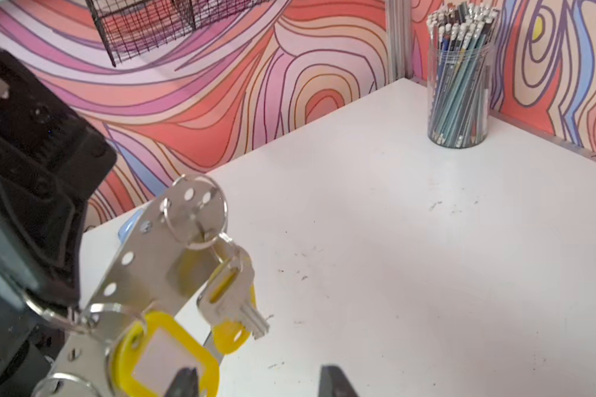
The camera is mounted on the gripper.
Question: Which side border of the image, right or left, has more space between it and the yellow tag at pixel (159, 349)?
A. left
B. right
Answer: B.

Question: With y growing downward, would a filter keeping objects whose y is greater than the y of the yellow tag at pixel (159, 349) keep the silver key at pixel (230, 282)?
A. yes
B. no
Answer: B.

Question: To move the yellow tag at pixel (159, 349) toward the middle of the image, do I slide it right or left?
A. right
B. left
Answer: A.

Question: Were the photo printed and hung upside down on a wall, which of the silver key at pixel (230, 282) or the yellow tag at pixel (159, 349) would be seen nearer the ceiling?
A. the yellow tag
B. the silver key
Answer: A.

